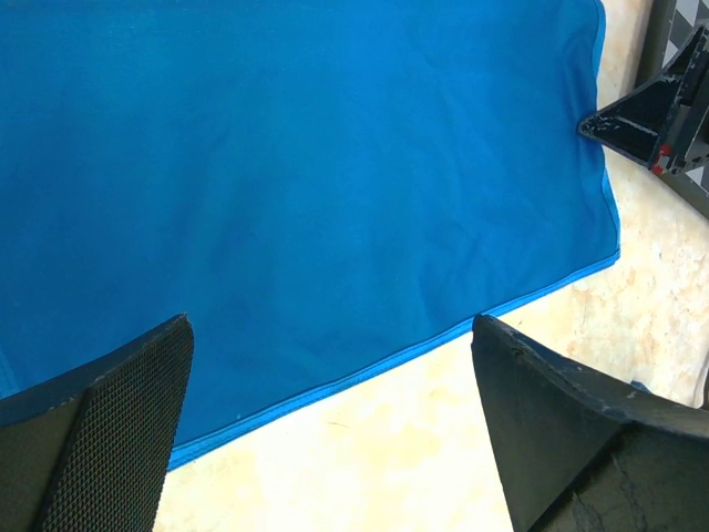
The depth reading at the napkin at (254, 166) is 27.4 cm.
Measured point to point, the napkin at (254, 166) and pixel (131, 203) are 7.1 cm apart.
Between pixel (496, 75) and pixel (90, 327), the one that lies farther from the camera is pixel (496, 75).
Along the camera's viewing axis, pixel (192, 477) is 25.7 cm out.
